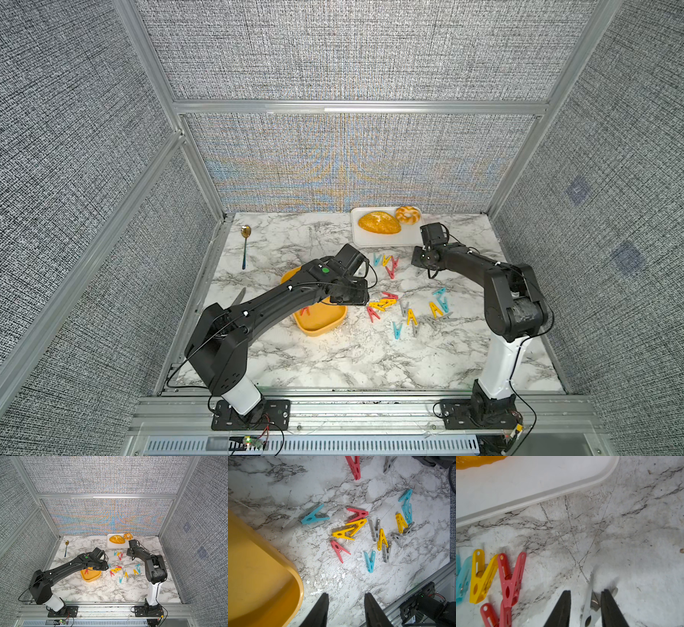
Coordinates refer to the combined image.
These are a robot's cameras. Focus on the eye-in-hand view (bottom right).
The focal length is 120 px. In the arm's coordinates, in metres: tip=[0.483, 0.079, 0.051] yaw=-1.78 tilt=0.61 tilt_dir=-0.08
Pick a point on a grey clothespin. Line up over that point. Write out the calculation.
Grey clothespin: at (590, 613)
Going straight down, the gripper lands at: (589, 583)
Gap right in the image ≈ 0.000 m
Gap up in the image ≈ -0.030 m
Image right, in the arm's axes = (cos(yaw), sin(yaw)) = (cos(-1.78), sin(-1.78)) = (-0.208, -0.978)
Image up, in the arm's axes = (-sin(yaw), cos(yaw)) = (0.978, -0.208)
Move = gap right × image right + gap up × image up = 0.000 × (-0.208, -0.978) + (-0.030) × (0.978, -0.208) = (-0.029, 0.006) m
Goal = tip + move = (0.483, 0.079) + (-0.029, 0.006) = (0.454, 0.085) m
Distance to move = √((-0.029)² + 0.006²) = 0.030 m
Already lined up (within 0.02 m)? 0.030 ≥ 0.02, so no
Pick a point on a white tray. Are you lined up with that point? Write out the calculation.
White tray: at (548, 480)
Going straight down, the gripper lands at: (589, 583)
Gap right in the image ≈ -0.049 m
Gap up in the image ≈ 0.112 m
Image right, in the arm's axes = (cos(yaw), sin(yaw)) = (cos(-1.78), sin(-1.78)) = (-0.208, -0.978)
Image up, in the arm's axes = (-sin(yaw), cos(yaw)) = (0.978, -0.208)
Move = gap right × image right + gap up × image up = -0.049 × (-0.208, -0.978) + 0.112 × (0.978, -0.208) = (0.120, 0.025) m
Goal = tip + move = (0.483, 0.079) + (0.120, 0.025) = (0.603, 0.104) m
Distance to move = √(0.120² + 0.025²) = 0.123 m
Lined up (within 0.02 m)? 0.123 ≥ 0.02, so no
